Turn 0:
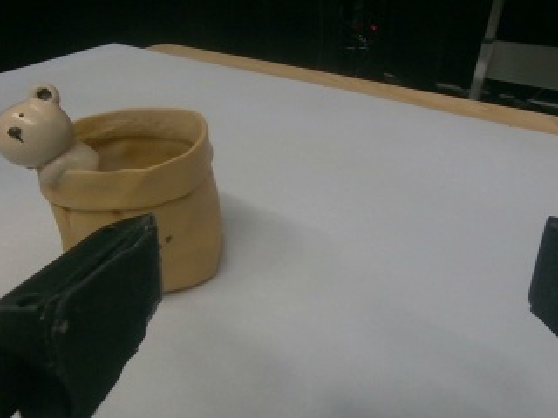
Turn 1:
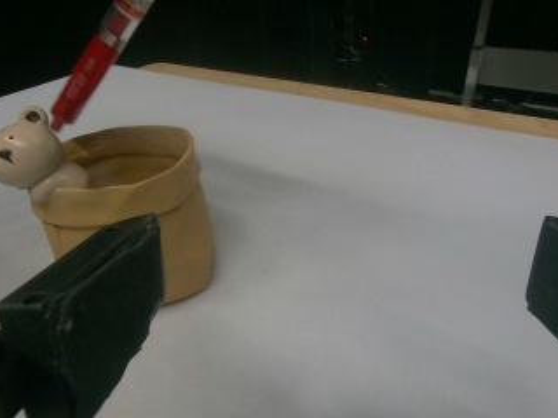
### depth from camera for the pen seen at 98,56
17 cm.

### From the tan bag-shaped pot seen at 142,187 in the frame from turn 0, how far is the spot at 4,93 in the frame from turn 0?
42 cm.

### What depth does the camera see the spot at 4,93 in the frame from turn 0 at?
46 cm.

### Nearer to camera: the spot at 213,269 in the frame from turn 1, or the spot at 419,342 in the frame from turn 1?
The spot at 419,342 in the frame from turn 1.

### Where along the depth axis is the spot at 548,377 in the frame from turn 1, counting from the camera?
15 cm.

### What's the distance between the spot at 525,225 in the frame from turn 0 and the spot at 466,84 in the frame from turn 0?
166 cm.

